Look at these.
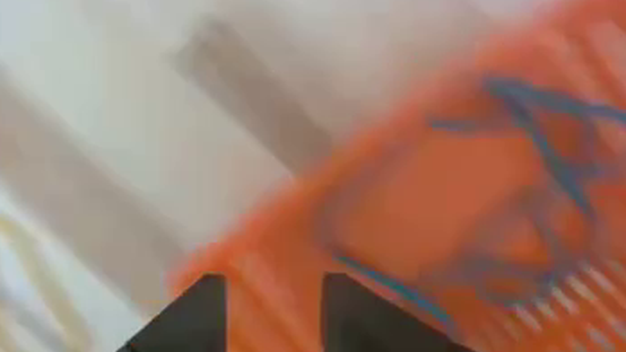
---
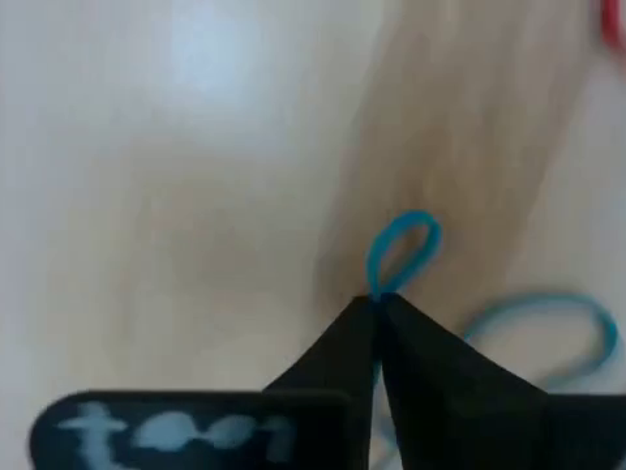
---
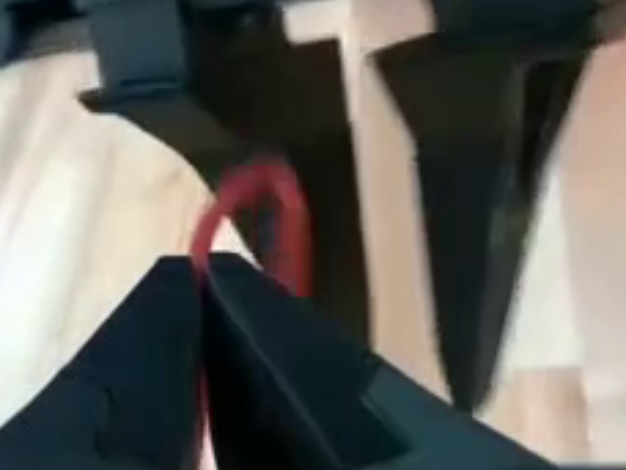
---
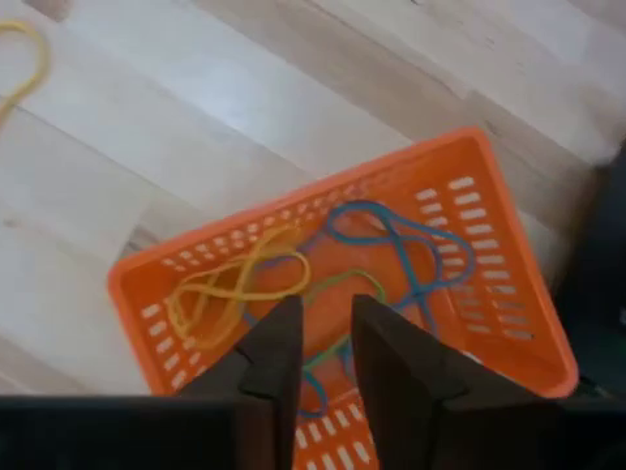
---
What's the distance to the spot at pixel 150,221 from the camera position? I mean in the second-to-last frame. 434 millimeters
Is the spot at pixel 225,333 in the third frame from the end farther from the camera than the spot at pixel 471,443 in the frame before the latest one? yes
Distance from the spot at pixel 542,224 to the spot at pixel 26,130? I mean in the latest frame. 266 millimeters
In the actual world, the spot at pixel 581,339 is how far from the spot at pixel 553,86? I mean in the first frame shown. 91 millimeters
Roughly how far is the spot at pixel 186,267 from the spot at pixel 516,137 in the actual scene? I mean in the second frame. 86 millimeters
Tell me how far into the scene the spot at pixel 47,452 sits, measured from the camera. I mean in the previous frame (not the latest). 60 millimeters
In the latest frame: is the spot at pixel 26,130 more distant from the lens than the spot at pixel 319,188 yes
